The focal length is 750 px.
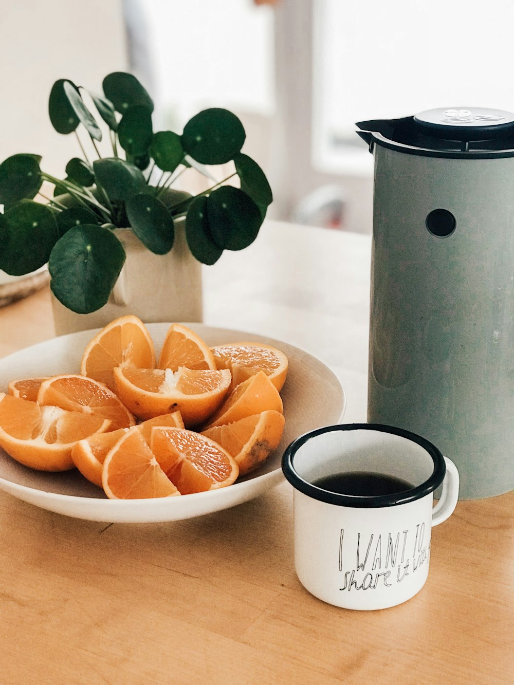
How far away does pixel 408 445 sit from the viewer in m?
0.57

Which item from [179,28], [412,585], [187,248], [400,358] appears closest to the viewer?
[412,585]

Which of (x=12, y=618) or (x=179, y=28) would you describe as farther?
(x=179, y=28)

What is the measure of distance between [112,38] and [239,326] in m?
0.91

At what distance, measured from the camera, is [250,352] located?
2.57 feet

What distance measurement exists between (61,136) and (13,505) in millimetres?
1028

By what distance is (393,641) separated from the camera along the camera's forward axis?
1.73 feet

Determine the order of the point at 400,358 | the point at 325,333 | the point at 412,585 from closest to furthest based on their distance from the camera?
the point at 412,585, the point at 400,358, the point at 325,333

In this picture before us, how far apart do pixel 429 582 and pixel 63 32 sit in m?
1.36

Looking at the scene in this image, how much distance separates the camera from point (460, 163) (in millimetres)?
566

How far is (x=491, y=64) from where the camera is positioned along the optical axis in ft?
8.98

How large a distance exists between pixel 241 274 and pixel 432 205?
71 cm

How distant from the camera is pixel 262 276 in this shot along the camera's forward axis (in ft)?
4.16

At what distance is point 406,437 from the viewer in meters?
0.57

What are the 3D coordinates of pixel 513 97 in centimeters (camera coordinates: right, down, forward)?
(94, -90, 275)

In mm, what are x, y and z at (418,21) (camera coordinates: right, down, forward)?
(610, -1214, 2830)

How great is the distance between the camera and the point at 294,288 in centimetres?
121

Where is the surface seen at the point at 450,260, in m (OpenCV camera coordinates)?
(0.16, -0.07, 0.60)

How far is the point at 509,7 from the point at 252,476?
2.50m

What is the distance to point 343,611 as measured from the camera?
55cm

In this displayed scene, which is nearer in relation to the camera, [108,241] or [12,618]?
[12,618]

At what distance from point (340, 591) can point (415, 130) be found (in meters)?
0.38
